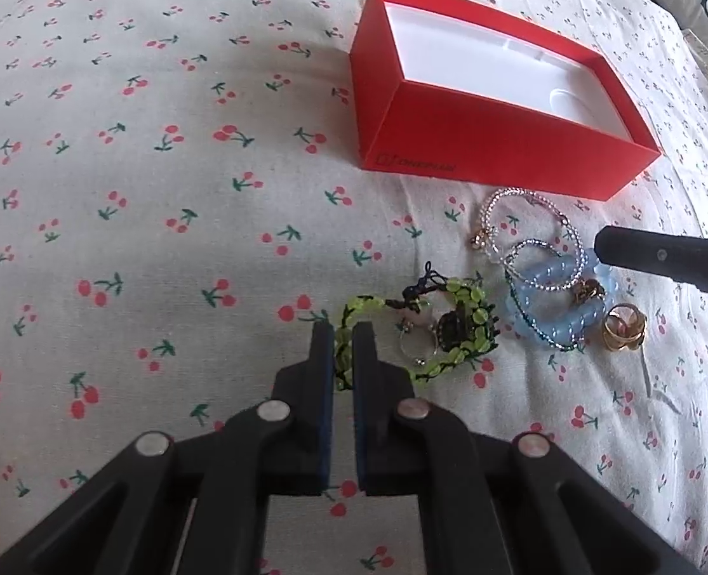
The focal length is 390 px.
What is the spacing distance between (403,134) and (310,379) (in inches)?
4.49

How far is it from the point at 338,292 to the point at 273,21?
6.94 inches

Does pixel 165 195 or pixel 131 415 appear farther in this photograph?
pixel 165 195

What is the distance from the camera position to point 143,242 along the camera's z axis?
0.136 meters

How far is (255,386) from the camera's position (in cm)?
13.4

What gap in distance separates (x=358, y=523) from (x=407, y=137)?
155mm

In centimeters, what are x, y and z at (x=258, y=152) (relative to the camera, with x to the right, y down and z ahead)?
(-4.2, -5.9, 16.1)

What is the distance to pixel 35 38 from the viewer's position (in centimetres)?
15.4

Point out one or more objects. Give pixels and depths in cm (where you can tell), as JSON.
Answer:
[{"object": "sheet", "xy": [103, 218], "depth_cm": 13.5}, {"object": "green beaded bracelet", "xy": [458, 326]}, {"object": "red box", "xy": [483, 141], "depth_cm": 16.2}]

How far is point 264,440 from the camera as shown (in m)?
0.069

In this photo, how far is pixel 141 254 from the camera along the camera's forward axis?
0.135m

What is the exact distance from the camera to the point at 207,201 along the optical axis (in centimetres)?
14.8

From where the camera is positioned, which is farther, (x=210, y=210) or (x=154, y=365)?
(x=210, y=210)

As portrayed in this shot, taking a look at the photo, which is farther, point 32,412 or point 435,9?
point 435,9

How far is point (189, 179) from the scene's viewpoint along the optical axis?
14.9cm

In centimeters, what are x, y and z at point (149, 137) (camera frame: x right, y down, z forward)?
(-9.3, -6.6, 15.0)

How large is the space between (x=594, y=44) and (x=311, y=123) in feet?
1.258

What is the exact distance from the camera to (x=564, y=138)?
6.33 inches
